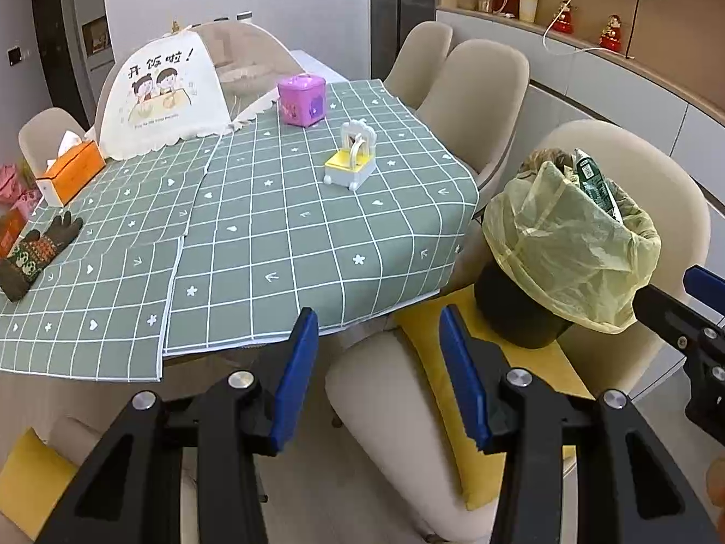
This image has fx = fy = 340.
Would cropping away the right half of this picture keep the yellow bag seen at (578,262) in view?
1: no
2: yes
1

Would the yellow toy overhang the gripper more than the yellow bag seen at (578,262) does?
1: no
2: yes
1

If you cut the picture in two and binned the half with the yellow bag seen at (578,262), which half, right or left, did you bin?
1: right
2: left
1

